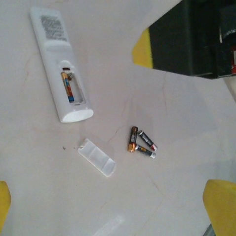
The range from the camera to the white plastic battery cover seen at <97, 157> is 27.3 cm.
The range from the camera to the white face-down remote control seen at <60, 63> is 26.6 cm.
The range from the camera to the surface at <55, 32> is 27.8 cm.
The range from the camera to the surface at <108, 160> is 28.2 cm.
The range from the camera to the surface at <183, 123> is 41.7 cm.
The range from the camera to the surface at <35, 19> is 27.2 cm.
